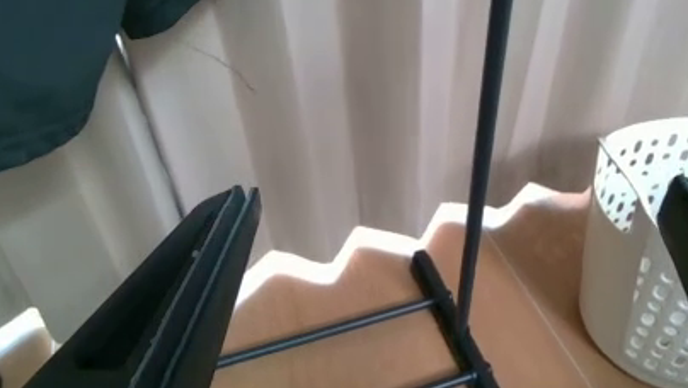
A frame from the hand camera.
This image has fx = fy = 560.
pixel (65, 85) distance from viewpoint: 36 cm
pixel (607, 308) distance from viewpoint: 84 cm
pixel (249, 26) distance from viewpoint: 79 cm
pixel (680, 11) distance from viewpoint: 94 cm
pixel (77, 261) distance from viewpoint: 93 cm
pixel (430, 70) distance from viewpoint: 89 cm
